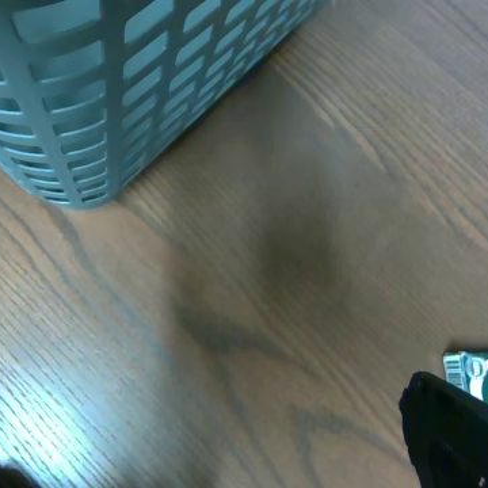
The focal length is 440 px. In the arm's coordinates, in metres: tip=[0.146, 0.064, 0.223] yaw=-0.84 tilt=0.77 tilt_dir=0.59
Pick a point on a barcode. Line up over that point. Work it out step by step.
Barcode: pixel (452, 361)
Where the gripper would land: (140, 388)
Gap right in the picture ~ 0.238 m
Gap up in the picture ~ 0.020 m
Picture right, in the arm's axes = (cos(yaw), sin(yaw)) = (cos(-0.84), sin(-0.84)) = (0.667, -0.745)
Picture up, in the arm's axes = (-sin(yaw), cos(yaw)) = (0.745, 0.667)
Move = gap right * picture right + gap up * picture up = 0.238 * (0.667, -0.745) + 0.020 * (0.745, 0.667) = (0.174, -0.164) m
Goal = tip + move = (0.146, 0.064) + (0.174, -0.164) = (0.320, -0.100) m
Distance to move = sqrt(0.174**2 + (-0.164)**2) = 0.239 m
Lined up already (within 0.02 m)? 0.239 >= 0.02, so no
